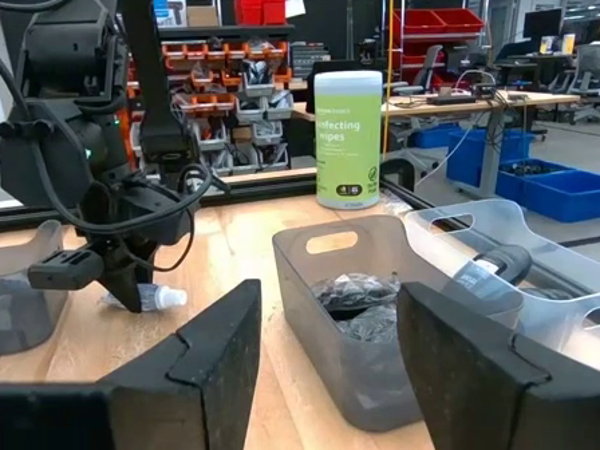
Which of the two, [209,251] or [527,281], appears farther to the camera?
[209,251]

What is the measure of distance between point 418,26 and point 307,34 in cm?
116.7

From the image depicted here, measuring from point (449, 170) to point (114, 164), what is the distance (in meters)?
3.435

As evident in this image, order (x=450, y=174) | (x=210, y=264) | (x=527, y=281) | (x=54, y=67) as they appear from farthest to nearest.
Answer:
(x=450, y=174) → (x=210, y=264) → (x=527, y=281) → (x=54, y=67)

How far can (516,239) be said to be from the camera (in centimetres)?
46.9

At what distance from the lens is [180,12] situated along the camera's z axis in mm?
2173

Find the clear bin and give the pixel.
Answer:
[552, 327]

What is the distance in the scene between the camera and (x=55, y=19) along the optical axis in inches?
13.09

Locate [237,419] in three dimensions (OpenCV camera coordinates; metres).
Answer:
(-0.011, 0.036, 0.079)

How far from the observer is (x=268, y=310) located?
438 mm

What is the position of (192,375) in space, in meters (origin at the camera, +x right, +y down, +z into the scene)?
(-0.015, 0.021, 0.060)

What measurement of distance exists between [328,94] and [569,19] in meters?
5.930

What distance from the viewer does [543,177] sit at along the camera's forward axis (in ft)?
9.656

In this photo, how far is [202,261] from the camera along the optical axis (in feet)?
1.808

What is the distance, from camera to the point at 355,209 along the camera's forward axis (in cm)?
70.5

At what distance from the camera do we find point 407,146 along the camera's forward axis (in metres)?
3.705

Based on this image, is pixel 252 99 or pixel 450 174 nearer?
pixel 252 99

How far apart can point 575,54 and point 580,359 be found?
5814mm
